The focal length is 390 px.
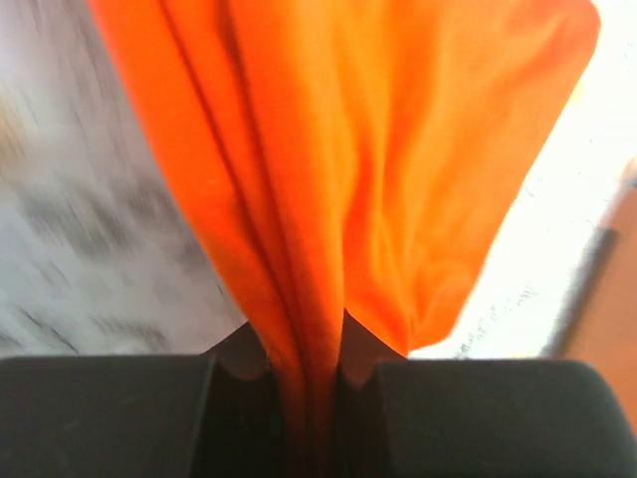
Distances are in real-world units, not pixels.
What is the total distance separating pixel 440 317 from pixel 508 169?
0.10 meters

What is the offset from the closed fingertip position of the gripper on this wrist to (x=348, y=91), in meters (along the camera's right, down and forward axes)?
(0.016, -0.076, 0.000)

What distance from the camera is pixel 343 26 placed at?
140 millimetres

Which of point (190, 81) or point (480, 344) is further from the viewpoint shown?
point (480, 344)

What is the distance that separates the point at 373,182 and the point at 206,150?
3.05 inches

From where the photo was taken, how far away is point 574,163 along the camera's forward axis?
1.097 feet

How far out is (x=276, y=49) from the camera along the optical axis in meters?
0.11

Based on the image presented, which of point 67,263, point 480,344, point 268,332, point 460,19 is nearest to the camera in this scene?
point 268,332

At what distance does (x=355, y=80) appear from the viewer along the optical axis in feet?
0.50

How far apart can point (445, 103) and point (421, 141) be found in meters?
0.03

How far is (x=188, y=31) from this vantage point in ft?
0.34

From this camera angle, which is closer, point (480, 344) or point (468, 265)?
point (468, 265)

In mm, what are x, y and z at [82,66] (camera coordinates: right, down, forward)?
(-59, -46, 100)

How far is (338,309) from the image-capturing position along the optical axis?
11.1cm

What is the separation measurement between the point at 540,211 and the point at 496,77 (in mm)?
164

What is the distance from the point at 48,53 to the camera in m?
0.10

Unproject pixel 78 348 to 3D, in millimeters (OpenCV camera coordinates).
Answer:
(-77, 35, 128)

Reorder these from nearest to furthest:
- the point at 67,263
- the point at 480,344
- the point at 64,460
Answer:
1. the point at 64,460
2. the point at 67,263
3. the point at 480,344

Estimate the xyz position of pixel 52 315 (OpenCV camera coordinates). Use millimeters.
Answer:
(-79, 22, 119)

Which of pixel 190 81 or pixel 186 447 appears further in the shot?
pixel 190 81

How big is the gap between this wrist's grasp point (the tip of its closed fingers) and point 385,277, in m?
0.05

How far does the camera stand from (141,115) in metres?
0.11

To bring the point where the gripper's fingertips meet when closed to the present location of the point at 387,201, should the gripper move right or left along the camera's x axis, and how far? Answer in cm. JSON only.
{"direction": "right", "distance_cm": 3.6}

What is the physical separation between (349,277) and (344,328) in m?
0.07

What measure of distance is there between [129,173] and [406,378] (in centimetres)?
10.9

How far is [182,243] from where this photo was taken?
13.7cm

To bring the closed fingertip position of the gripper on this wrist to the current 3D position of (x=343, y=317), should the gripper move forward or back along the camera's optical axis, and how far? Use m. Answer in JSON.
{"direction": "back", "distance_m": 0.044}
